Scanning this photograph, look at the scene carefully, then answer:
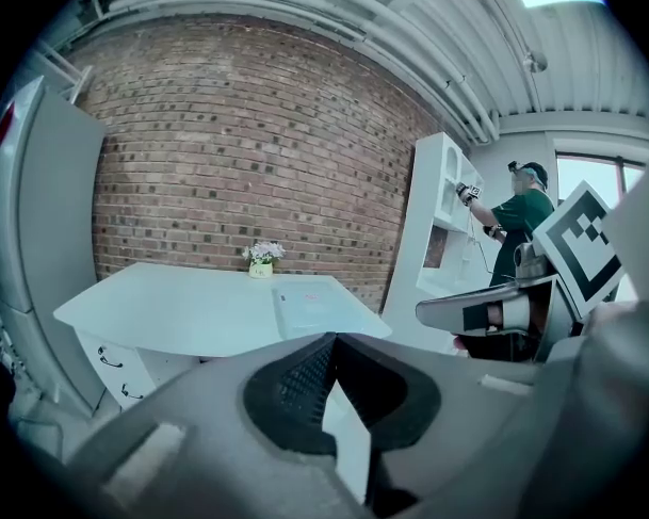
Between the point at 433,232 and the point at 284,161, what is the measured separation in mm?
1431

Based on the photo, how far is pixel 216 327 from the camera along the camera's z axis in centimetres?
41.0

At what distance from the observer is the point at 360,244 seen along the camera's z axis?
113.2 centimetres

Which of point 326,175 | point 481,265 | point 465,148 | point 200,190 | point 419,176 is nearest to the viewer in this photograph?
point 200,190

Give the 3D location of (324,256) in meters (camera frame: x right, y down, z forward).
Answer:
(0.000, -0.021, 1.045)

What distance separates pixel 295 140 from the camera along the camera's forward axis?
788 mm

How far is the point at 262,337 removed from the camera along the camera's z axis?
16.91 inches

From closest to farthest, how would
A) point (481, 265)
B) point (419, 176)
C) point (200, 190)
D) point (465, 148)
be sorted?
point (200, 190), point (419, 176), point (481, 265), point (465, 148)

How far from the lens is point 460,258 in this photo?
128.5 cm

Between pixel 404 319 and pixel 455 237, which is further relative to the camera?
pixel 455 237

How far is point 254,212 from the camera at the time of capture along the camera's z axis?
819 millimetres

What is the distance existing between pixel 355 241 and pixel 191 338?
3.336ft

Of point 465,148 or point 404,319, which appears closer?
point 404,319

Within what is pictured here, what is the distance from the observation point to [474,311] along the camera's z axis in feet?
0.291

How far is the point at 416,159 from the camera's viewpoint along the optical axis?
3.490 feet

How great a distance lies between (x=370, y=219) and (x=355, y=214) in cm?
13.2

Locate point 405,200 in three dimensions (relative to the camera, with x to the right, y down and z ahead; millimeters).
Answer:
(672, -490, 1203)

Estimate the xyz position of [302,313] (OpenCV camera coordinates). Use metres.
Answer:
(-0.071, 0.171, 0.491)

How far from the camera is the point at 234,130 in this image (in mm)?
656

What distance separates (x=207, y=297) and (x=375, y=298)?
1.209m

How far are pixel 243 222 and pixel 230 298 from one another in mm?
434

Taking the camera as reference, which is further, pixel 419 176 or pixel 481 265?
pixel 481 265

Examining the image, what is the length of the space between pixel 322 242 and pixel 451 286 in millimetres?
1162
